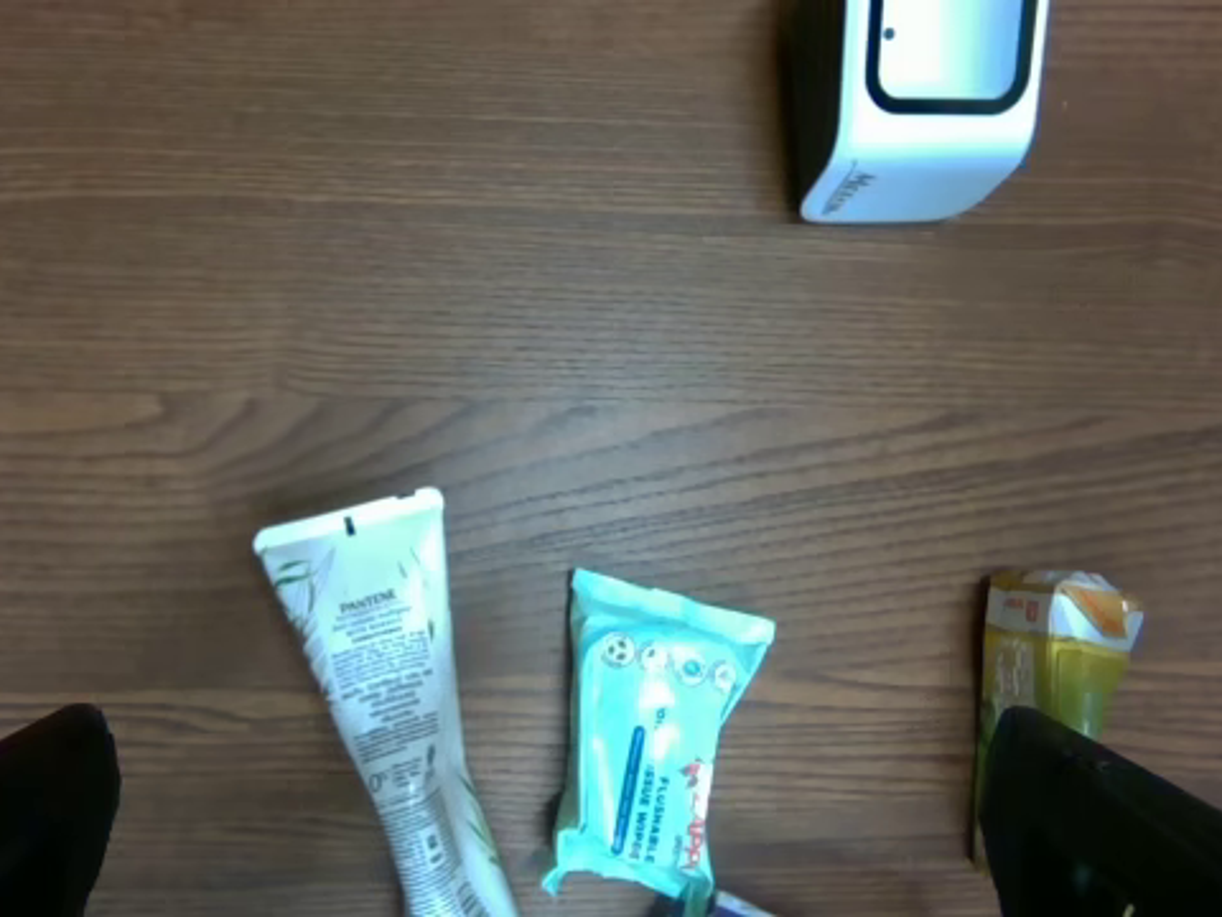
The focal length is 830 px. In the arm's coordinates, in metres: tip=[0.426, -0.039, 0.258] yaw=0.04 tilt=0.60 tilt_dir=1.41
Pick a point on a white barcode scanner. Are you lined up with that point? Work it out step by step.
White barcode scanner: pixel (915, 90)
Going straight down, the gripper lands at: (450, 624)
Gap right in the picture ≈ 0.184 m
Gap up in the picture ≈ 0.217 m
Picture right, in the arm's axes = (cos(yaw), sin(yaw)) = (cos(0.04), sin(0.04)) = (0.999, 0.040)
Picture up, in the arm's axes = (-sin(yaw), cos(yaw)) = (-0.040, 0.999)
Move = gap right * picture right + gap up * picture up = 0.184 * (0.999, 0.040) + 0.217 * (-0.040, 0.999) = (0.175, 0.224) m
New position = tip + move = (0.426, -0.039) + (0.175, 0.224) = (0.601, 0.185) m
Length of the move = sqrt(0.175^2 + 0.224^2) = 0.284 m
Lined up (within 0.02 m)? 0.284 >= 0.02, so no
